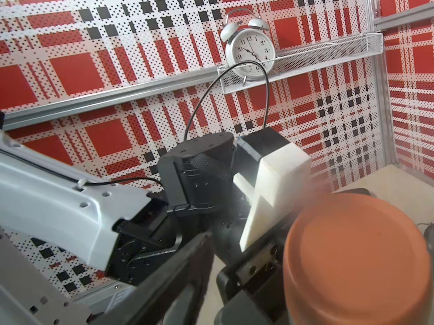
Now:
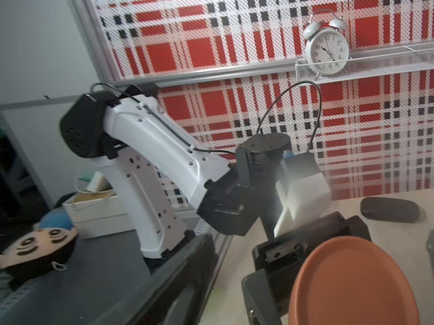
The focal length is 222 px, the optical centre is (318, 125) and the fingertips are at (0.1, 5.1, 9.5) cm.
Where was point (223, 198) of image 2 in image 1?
[147, 237]
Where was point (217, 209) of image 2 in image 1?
[140, 256]
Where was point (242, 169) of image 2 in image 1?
[171, 188]
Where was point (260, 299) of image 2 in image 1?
[250, 323]
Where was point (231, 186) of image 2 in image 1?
[156, 219]
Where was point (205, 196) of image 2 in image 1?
[117, 244]
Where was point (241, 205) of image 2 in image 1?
[177, 236]
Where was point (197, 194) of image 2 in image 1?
[101, 246]
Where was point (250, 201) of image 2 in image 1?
[190, 229]
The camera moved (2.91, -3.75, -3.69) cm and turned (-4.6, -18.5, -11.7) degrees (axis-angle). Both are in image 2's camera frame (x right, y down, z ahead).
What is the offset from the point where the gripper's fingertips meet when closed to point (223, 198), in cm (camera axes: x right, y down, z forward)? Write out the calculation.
Match in image 1: (147, 237)
Lens distortion: small
Corrected for the turn = (147, 237) rotated by (4.6, 18.5, 11.7) degrees = (231, 176)
Parallax in y = 176 - 198 = -22 px
Pixels from centre = 176 - 125 = 51 px
Depth = (focal length * move down - pixels from centre * move ahead) / parallax = (222 * (-3.75) - 51 * (-3.69)) / (-22) = (-832.5 - (-188.19)) / (-22) = -644.31 / (-22) = 29.3 cm
Right of the camera: about -12.6 cm
Down from the camera: about 9.0 cm
Offset = (right, down, depth) - fingertips = (-12.6, 9.0, 29.3) - (0.1, 5.1, 9.5) = (-12.7, 3.9, 19.8) cm
Is that point where the fingertips would close? no
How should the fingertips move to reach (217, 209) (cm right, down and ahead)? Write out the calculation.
Match in image 1: (140, 256)
Lens distortion: small
Corrected for the turn = (140, 256) rotated by (4.6, 18.5, 11.7) degrees = (224, 189)
Parallax in y = 189 - 209 = -20 px
Pixels from centre = 189 - 125 = 64 px
Depth = (focal length * move down - pixels from centre * move ahead) / parallax = (222 * (-3.75) - 64 * (-3.69)) / (-20) = (-832.5 - (-236.16)) / (-20) = -596.34 / (-20) = 29.8 cm
Right of the camera: about -13.6 cm
Down from the camera: about 10.6 cm
Offset = (right, down, depth) - fingertips = (-13.6, 10.6, 29.8) - (0.1, 5.1, 9.5) = (-13.7, 5.5, 20.3) cm
Is that point where the fingertips would close? no
